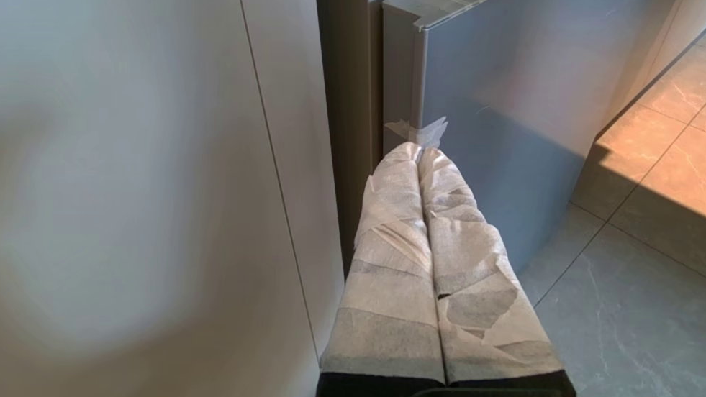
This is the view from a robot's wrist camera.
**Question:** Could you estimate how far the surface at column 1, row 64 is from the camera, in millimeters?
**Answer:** roughly 233 millimeters

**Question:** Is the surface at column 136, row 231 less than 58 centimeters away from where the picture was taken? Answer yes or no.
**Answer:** yes

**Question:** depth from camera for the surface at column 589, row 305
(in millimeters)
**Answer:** roughly 1037 millimeters

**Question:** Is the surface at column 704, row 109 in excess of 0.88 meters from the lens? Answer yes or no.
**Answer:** yes

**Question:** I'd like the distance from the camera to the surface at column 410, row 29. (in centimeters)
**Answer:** roughly 35.7 centimeters

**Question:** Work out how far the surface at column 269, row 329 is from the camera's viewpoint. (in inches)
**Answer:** roughly 22.1 inches

